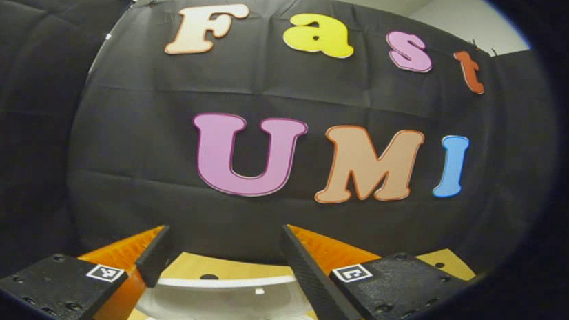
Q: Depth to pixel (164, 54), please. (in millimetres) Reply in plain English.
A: I'd say 607 millimeters.
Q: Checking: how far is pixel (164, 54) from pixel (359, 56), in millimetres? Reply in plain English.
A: It comes to 704 millimeters.
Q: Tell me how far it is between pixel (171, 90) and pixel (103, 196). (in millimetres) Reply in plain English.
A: 503 millimeters or so.
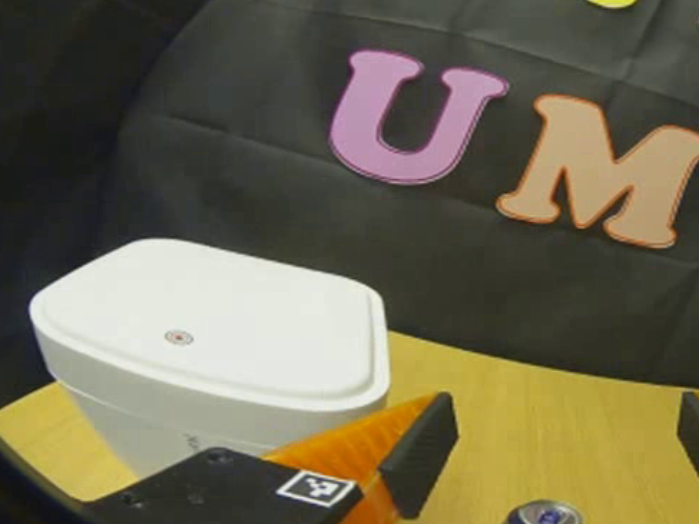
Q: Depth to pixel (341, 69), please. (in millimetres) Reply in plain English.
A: I'd say 877 millimeters.
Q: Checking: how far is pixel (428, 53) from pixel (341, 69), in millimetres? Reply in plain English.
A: It comes to 188 millimeters.
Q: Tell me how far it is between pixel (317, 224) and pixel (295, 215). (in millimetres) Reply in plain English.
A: 52 millimeters or so.
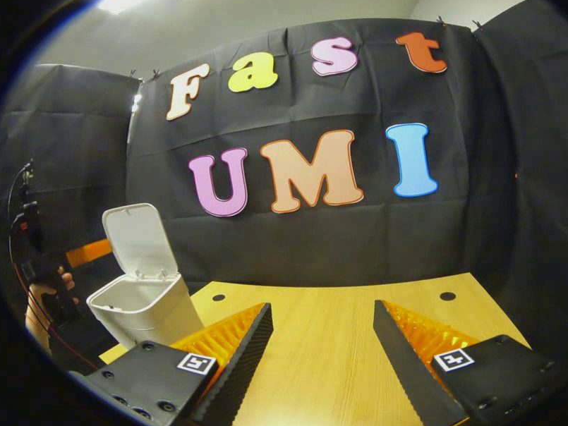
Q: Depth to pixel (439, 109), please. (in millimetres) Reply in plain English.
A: I'd say 710 millimeters.
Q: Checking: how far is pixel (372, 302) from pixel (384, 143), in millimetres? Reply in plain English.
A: It comes to 690 millimeters.
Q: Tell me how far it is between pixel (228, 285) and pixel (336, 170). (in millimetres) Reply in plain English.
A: 797 millimeters or so.
